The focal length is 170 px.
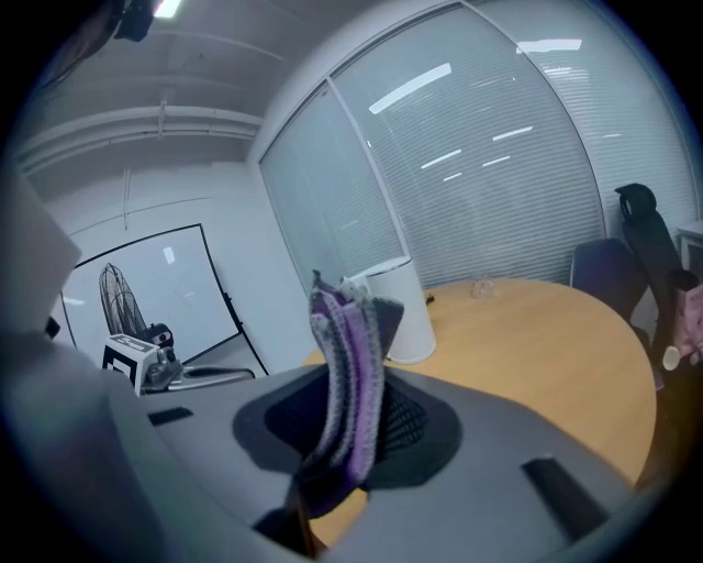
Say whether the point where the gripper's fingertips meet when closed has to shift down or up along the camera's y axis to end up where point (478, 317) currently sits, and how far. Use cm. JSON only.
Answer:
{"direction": "down", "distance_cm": 6.5}

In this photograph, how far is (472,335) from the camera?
0.384 meters

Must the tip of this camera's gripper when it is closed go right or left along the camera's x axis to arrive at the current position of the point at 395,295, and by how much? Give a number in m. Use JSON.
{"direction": "right", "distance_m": 0.102}

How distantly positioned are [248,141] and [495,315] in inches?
98.68

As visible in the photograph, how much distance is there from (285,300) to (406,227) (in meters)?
1.221

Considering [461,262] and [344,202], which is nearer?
[461,262]

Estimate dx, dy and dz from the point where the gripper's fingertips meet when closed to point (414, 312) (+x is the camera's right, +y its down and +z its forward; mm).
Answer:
(150, 22, 260)

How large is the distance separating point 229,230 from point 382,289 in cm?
160.0

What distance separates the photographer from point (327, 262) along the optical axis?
4.220 feet

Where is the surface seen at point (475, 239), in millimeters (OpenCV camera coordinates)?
(597, -201, 692)

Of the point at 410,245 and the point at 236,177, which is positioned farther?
the point at 236,177

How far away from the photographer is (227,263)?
1259mm

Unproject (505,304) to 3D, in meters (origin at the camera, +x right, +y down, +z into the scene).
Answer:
(0.516, 0.080, 0.440)

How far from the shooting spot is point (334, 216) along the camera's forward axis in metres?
1.114

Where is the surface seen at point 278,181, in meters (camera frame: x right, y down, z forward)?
(-0.673, -0.891, 1.305)

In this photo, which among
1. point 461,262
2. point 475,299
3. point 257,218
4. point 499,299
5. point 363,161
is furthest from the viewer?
point 257,218

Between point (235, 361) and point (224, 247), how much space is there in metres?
0.987

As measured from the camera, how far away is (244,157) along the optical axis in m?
1.457

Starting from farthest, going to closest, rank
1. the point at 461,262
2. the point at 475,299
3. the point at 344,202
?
1. the point at 344,202
2. the point at 461,262
3. the point at 475,299

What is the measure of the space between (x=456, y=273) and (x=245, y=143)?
243.7 centimetres

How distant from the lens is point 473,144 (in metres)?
0.536

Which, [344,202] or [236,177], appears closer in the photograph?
[344,202]

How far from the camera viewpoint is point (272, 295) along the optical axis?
1444 mm

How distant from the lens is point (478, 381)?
0.832 ft

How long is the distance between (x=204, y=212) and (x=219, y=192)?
260 millimetres

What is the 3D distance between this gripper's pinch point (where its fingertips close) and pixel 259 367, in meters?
1.578

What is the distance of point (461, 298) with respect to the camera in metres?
0.611
